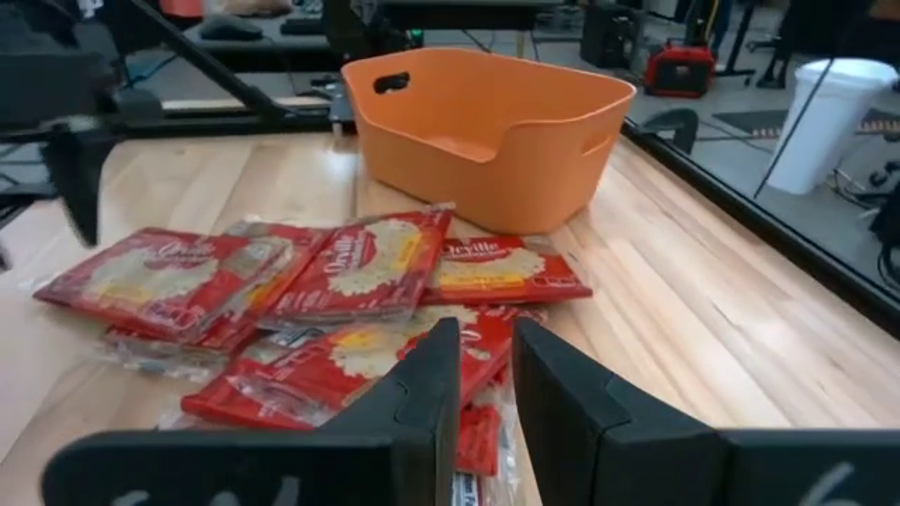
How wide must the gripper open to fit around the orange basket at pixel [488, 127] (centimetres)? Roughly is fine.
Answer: 26
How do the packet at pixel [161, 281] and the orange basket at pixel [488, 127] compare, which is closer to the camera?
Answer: packet
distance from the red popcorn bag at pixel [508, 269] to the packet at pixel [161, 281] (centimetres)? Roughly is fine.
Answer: 26
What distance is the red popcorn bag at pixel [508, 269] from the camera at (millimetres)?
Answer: 355
